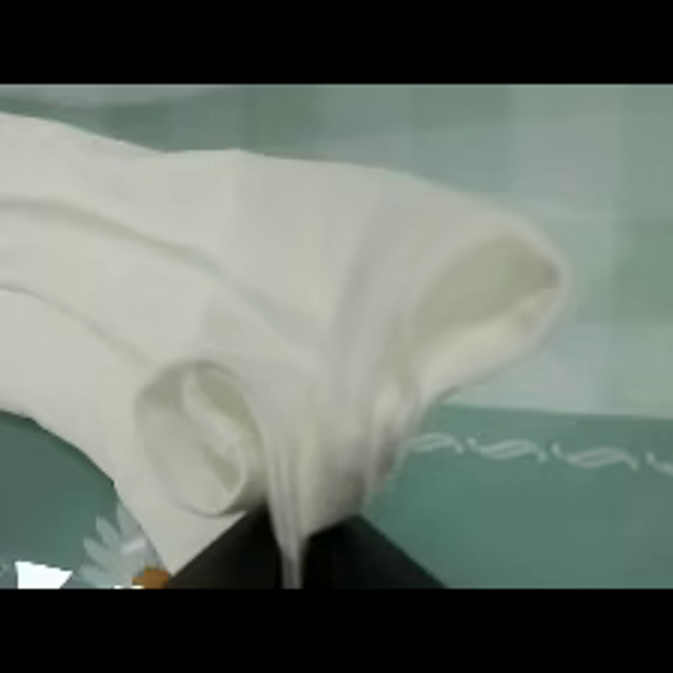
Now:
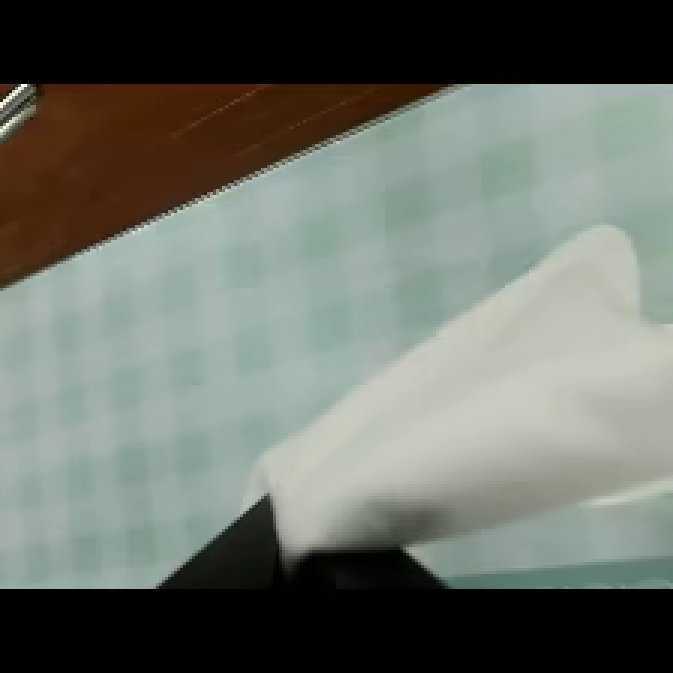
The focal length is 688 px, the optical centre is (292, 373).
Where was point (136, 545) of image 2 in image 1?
out of view
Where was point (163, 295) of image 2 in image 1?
out of view
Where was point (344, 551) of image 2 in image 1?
on the gripper
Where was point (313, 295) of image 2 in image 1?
out of view
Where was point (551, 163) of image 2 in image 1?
out of view
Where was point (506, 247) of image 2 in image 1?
out of view
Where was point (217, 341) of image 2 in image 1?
out of view
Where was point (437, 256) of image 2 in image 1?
out of view
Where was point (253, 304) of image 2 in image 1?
out of view
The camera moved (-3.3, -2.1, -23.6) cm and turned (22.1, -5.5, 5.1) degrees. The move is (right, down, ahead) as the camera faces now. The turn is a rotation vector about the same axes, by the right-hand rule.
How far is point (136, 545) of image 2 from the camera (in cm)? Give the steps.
Same point in image 1: out of view, so can't triangulate
Estimated depth ≈ 69.3 cm
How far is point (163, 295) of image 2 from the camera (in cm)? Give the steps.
Same point in image 1: out of view, so can't triangulate
Estimated depth ≈ 68.7 cm
